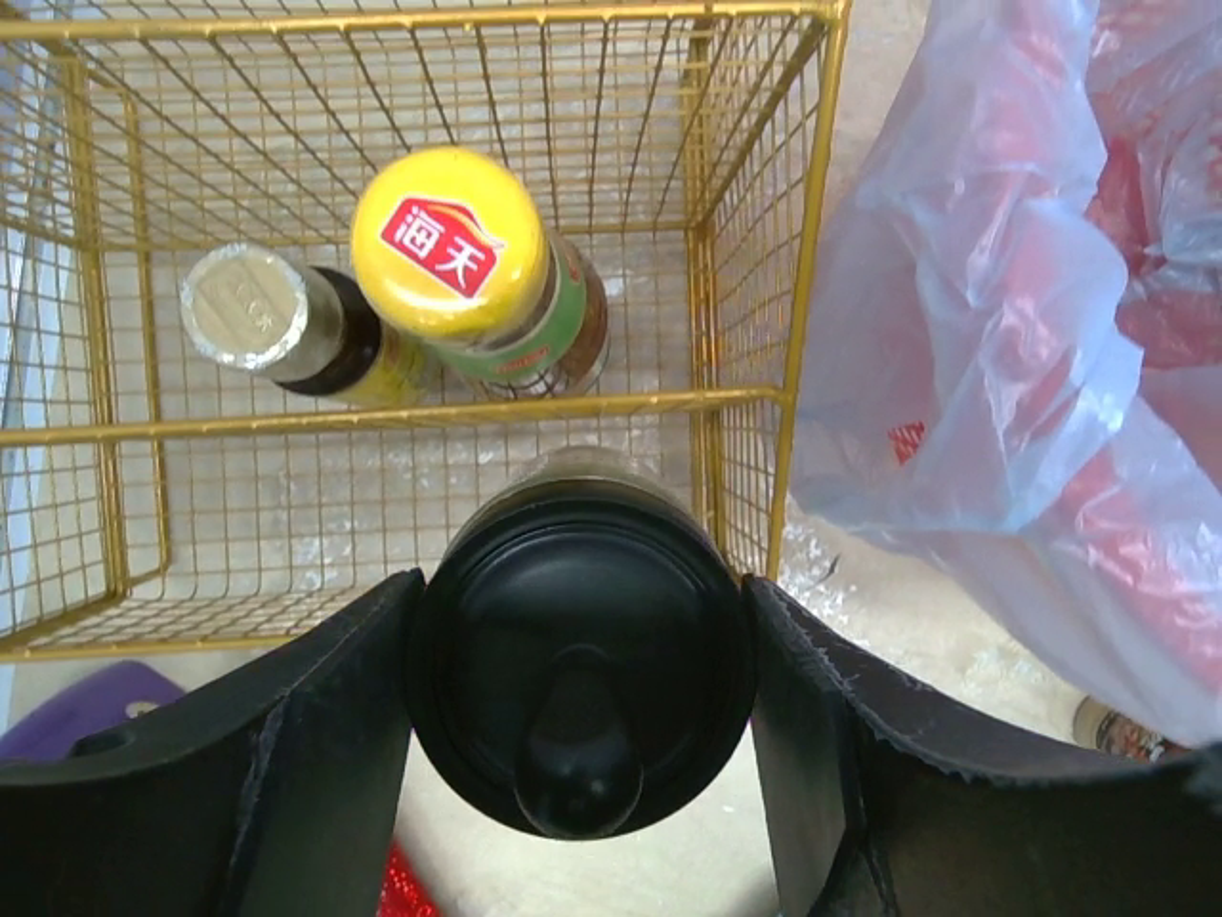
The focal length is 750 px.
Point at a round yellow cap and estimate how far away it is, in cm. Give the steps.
Location: (451, 247)
Endpoints: (352, 242), (547, 242)
Span in the image = 547 - 352 = 195 px
Actual span ≈ 3.2 cm
Depth = focal length × actual span / span in the image = 750 × 3.2 / 195 = 12.3 cm
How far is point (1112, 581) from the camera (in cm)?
13.6
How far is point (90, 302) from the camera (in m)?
0.30
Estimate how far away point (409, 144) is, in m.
0.34
